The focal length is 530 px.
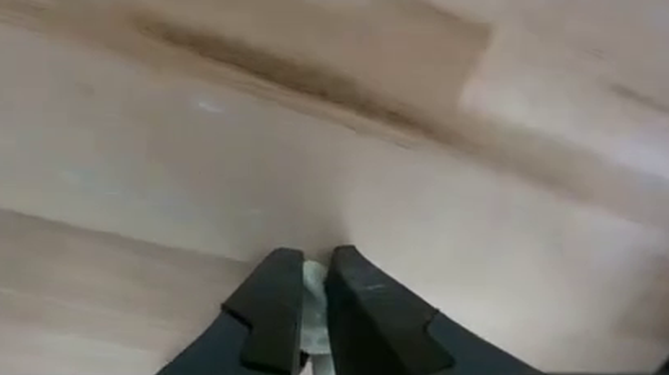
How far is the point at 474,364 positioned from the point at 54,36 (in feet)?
0.244

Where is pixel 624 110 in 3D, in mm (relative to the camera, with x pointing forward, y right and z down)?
(105, 54, -15)

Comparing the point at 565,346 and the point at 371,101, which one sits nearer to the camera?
the point at 371,101

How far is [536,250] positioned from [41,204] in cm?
9.9

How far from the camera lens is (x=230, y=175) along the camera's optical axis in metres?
0.094

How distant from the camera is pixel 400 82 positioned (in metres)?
0.093

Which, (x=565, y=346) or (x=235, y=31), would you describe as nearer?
(x=235, y=31)

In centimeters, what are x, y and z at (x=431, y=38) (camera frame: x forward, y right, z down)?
(9.1, 1.6, -2.5)

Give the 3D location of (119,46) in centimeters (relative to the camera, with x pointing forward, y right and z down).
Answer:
(8.0, -3.4, -2.2)

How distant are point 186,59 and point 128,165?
2.2 centimetres

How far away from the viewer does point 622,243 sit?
0.401 ft

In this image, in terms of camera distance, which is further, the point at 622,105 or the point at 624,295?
the point at 624,295

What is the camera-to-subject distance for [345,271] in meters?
0.092

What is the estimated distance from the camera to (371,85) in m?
0.092

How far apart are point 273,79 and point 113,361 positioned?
70 millimetres

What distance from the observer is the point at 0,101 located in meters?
0.079

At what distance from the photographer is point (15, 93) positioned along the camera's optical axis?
3.13 inches

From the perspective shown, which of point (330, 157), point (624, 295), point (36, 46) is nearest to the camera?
point (36, 46)

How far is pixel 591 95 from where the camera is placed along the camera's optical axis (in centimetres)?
10.2

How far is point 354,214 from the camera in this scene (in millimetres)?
104

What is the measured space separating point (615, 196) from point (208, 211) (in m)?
0.083

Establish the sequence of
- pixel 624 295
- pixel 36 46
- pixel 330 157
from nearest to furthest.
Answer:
1. pixel 36 46
2. pixel 330 157
3. pixel 624 295

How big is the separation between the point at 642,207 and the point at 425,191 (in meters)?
0.049
